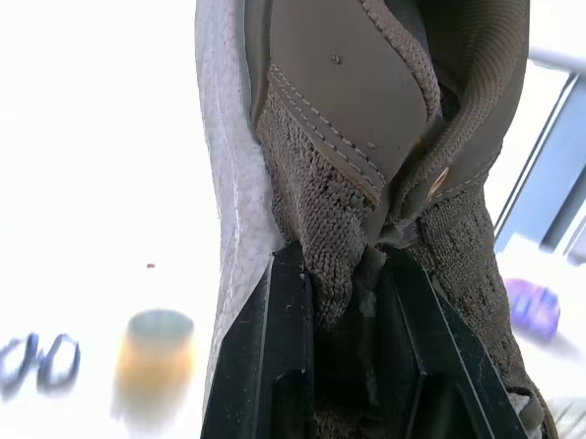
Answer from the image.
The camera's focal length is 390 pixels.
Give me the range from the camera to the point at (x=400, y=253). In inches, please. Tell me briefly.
Somewhere near 3.2 inches.
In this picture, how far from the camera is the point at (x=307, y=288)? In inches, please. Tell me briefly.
About 2.8 inches from the camera.
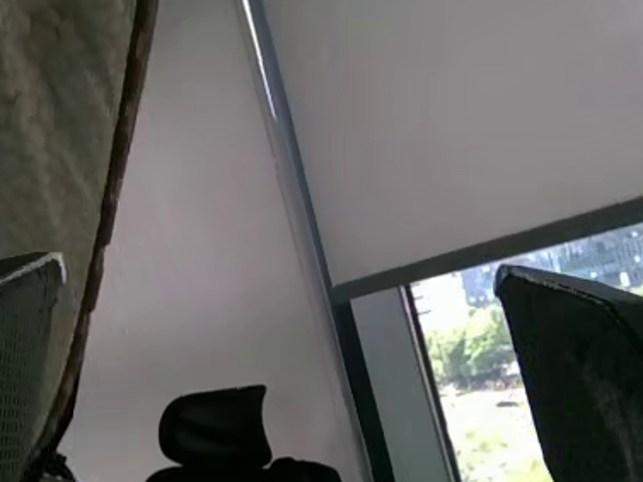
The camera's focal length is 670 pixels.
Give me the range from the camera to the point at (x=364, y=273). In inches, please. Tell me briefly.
Somewhere near 42.7 inches.
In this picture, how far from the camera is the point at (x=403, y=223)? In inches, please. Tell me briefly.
About 41.4 inches from the camera.
